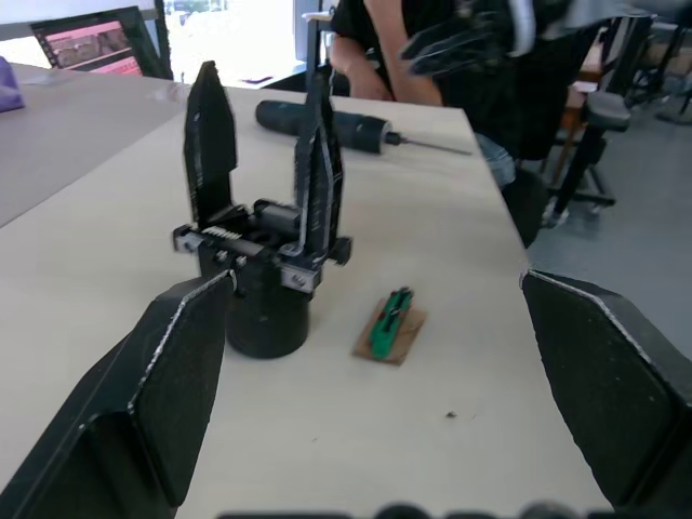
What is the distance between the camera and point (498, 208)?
0.395 meters

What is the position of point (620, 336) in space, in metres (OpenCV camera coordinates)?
(0.044, 0.013, 0.068)

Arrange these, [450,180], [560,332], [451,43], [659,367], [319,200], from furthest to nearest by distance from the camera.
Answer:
[450,180] → [451,43] → [319,200] → [560,332] → [659,367]

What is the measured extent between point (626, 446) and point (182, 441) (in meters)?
0.072

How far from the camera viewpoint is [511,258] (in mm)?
323

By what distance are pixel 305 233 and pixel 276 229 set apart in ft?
0.102

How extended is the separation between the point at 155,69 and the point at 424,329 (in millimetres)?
1037

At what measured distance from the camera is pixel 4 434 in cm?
18.0

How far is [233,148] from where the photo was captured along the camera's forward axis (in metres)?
0.203

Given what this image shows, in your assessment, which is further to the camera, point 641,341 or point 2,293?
point 2,293

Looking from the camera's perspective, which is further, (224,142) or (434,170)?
(434,170)

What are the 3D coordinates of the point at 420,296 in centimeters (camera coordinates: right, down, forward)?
(4.8, 2.5, 27.8)

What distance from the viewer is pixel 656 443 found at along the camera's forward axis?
61 millimetres

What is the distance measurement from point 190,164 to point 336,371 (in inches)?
4.86

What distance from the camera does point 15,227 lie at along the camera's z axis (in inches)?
12.59

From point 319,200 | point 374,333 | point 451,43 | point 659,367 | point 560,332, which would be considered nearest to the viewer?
point 659,367

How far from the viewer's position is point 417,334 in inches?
9.75

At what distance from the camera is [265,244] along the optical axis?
0.665 feet

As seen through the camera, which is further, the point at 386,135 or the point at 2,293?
the point at 386,135

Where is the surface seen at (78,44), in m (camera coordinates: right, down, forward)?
(-0.501, -0.398, 0.786)

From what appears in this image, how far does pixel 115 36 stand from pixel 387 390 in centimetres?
98.7

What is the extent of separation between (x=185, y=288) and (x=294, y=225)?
0.129 m

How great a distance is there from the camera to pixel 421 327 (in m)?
0.253
